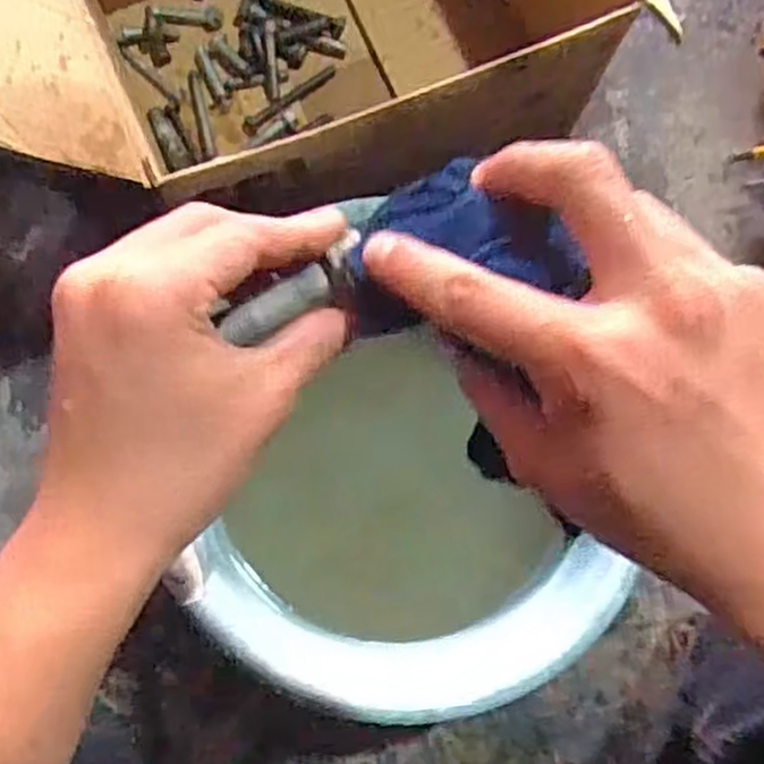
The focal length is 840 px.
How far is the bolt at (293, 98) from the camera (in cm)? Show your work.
Edges: (244, 128), (335, 67)
Real span ≈ 10.9 cm
Span in pixels = √((335 - 244)² + (128 - 67)²) = 110 px
Depth = focal length × real span / span in pixels = 840 × 10.9 / 110 = 83.2 cm
